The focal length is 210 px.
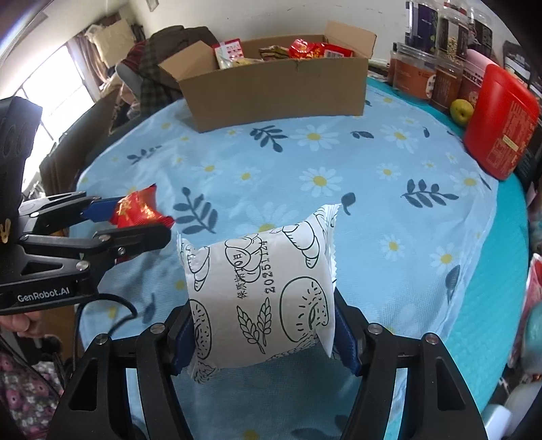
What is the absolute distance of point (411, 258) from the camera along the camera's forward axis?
0.411 feet

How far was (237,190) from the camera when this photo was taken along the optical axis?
185mm

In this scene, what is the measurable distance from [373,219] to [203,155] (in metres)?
0.193

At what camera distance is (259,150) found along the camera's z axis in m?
0.212

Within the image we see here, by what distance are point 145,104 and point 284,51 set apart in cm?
62.1

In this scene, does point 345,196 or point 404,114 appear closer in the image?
point 345,196

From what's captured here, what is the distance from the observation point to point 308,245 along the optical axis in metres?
0.088

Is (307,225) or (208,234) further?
(208,234)

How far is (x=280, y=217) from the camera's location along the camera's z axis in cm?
16.2

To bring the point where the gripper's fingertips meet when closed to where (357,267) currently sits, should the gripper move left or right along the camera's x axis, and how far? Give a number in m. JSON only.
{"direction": "right", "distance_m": 0.061}

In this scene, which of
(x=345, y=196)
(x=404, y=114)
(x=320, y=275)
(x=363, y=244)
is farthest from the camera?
(x=404, y=114)

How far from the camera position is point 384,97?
25.8 cm

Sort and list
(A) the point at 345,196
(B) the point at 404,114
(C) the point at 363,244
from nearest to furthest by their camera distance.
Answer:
(C) the point at 363,244 → (A) the point at 345,196 → (B) the point at 404,114

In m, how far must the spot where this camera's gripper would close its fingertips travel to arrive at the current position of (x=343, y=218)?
0.078

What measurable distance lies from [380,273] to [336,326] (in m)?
0.066

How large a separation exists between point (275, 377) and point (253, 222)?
114 millimetres

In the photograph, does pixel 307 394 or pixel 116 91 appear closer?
pixel 307 394

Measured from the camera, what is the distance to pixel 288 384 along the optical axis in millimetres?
100

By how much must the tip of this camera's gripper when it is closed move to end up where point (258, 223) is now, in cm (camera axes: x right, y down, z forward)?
(-0.8, -4.3, 3.4)

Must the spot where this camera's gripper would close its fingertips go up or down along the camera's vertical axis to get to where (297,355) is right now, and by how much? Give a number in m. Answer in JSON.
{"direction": "down", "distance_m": 0.039}

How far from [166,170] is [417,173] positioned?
10.95 inches

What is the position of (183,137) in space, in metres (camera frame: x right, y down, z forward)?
(-0.118, -0.132, 0.257)

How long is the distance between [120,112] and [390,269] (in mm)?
2013

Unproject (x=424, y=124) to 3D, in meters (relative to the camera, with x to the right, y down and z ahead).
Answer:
(0.229, -0.156, 0.208)

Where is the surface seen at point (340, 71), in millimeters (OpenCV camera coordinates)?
(85, -183, 177)

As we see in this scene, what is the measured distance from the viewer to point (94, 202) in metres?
0.124

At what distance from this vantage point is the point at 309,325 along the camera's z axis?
0.075 m
